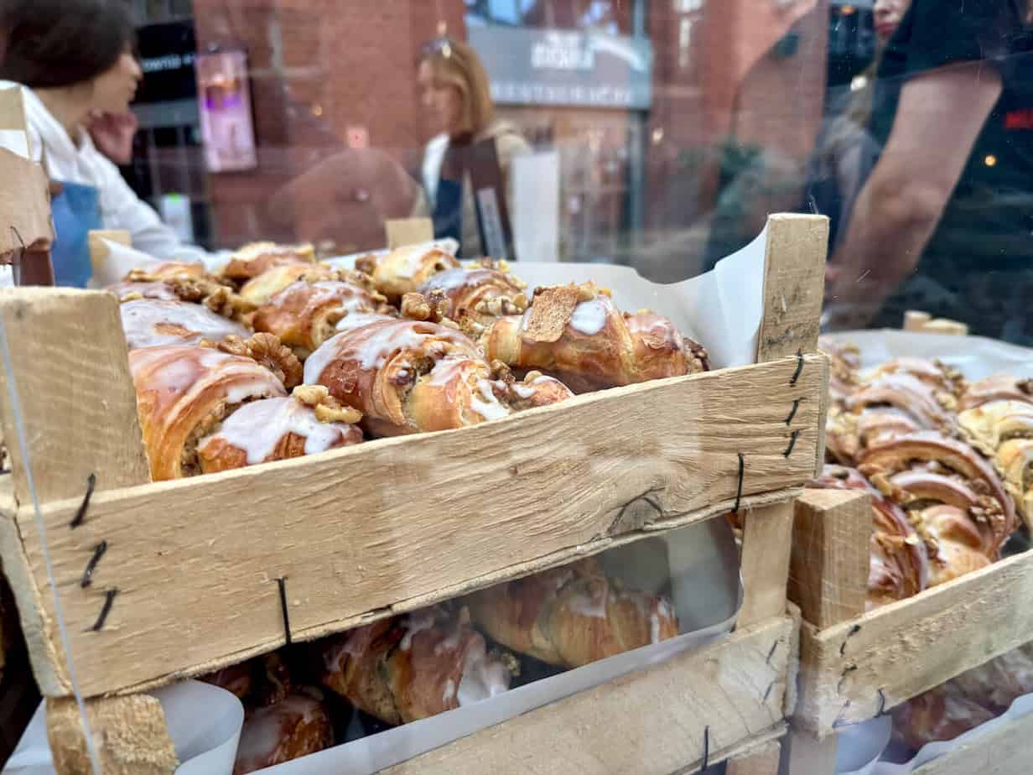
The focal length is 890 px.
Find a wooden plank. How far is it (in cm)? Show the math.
Location: (792, 285)
Opposite edges: (784, 356), (802, 215)
Apparent size = √((802 - 784)² + (356 - 215)²) = 142 px
Actual size ≈ 7.8 cm
Distance = focal length · actual size / apparent size = 890 · 7.8 / 142 = 48.9 cm
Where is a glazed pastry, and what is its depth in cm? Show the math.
Location: (591, 341)
Opposite edges: (488, 329), (704, 356)
Apparent size = √((704 - 488)² + (356 - 329)²) = 218 px
Actual size ≈ 12.3 cm
Distance = focal length · actual size / apparent size = 890 · 12.3 / 218 = 50.2 cm
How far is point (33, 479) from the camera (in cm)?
36.1
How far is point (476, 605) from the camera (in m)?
0.529
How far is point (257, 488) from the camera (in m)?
0.390
